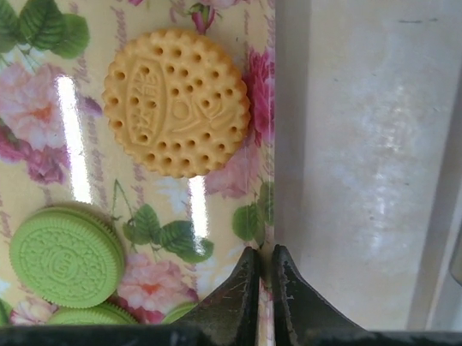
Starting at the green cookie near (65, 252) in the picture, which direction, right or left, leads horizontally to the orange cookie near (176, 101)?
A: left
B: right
B
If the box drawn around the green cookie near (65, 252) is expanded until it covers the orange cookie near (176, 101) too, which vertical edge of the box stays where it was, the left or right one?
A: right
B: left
B
